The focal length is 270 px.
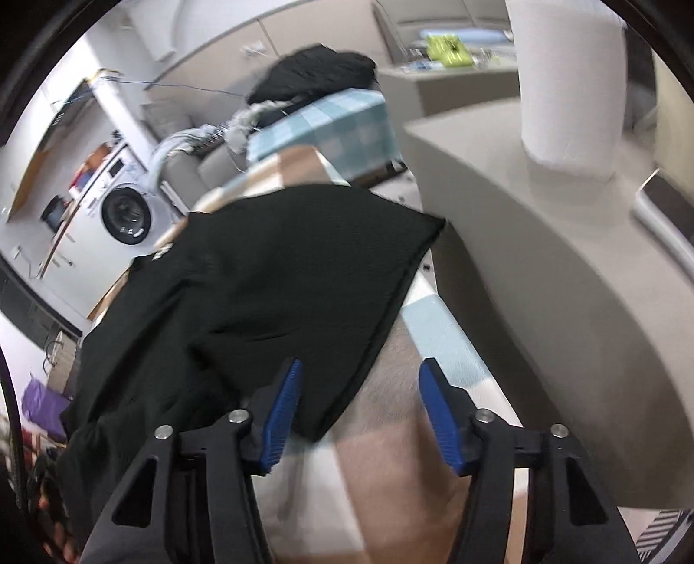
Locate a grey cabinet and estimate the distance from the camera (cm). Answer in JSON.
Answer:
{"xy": [542, 260], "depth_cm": 14.1}

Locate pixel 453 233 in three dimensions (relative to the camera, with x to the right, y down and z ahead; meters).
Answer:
(0.105, -0.072, 0.270)

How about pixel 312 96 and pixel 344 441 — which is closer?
pixel 344 441

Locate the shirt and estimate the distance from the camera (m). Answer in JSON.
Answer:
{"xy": [282, 269], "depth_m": 0.222}

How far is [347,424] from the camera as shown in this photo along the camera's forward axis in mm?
148

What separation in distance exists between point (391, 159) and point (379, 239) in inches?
39.89

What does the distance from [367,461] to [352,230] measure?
0.176 meters

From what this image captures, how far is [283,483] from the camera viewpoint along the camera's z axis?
131mm

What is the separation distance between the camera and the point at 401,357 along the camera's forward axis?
16.0cm

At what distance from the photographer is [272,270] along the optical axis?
22.4 cm

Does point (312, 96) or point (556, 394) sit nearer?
point (556, 394)

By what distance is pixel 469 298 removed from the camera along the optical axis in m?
0.314

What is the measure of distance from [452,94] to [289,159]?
0.393 metres

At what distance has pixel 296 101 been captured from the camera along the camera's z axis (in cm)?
139.7

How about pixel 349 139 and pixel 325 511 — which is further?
pixel 349 139

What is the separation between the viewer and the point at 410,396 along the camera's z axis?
145mm

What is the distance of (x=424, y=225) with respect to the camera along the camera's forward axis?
204mm

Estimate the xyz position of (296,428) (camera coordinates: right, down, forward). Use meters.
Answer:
(-0.038, 0.081, 0.148)

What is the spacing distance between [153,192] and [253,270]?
2039 millimetres

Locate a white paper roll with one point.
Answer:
(568, 78)
